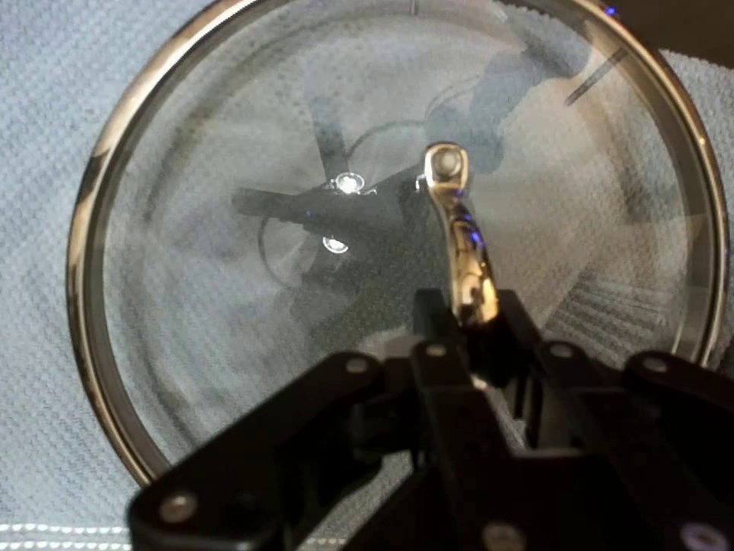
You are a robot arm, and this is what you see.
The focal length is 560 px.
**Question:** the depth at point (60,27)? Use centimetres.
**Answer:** 23.5 centimetres

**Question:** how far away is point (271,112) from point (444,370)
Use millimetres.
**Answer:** 170 millimetres

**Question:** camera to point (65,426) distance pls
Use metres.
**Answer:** 0.261 metres

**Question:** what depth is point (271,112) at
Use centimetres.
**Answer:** 25.0 centimetres

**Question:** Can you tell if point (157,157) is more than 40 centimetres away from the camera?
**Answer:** nope

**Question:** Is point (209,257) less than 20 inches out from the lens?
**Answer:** yep

